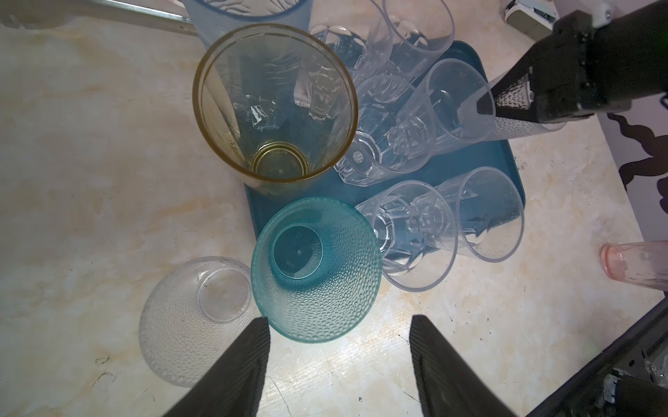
- In terms of depth, which comes first from the camera: the white stapler seen at (528, 18) or the surface at (405, 300)?
- The surface at (405, 300)
- camera distance: the surface at (346, 307) less than the surface at (161, 175)?
- Yes
- Camera-to-surface at (378, 384) range?
- Roughly 25.2 cm
- I need to know: is the surface at (495, 379) nearer the camera than the surface at (148, 236) is?
- No
